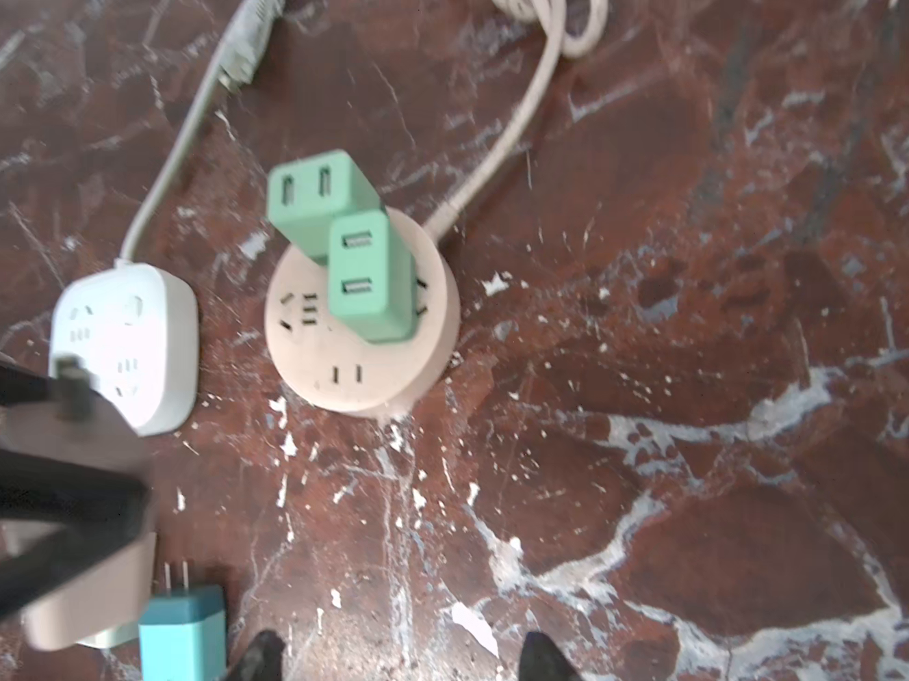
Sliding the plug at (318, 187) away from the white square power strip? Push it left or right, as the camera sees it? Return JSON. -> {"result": "right"}
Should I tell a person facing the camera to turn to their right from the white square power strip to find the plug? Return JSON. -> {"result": "no"}
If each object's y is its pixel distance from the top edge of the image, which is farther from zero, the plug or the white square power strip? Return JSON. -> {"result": "the white square power strip"}
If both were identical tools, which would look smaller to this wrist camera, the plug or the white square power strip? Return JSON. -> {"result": "the white square power strip"}
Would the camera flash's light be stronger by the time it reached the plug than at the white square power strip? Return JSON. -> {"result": "yes"}
